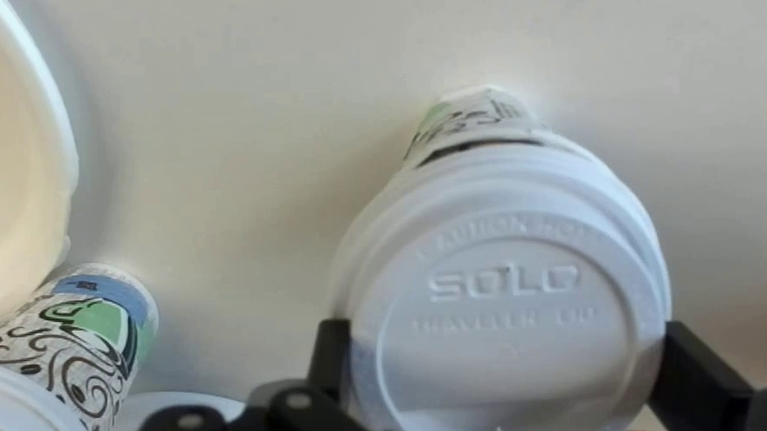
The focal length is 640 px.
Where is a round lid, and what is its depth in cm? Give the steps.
Pixel: (507, 304)
Opposite edges: (374, 250), (638, 410)
Size in pixels = √((638 − 374)² + (410 − 250)²) = 309 px
Physical size ≈ 7.7 cm
Depth = focal length × physical size ÷ size in pixels = 640 × 7.7 ÷ 309 = 15.9 cm
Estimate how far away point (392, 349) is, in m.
0.152
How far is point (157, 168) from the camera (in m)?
0.315
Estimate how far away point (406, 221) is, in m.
0.144
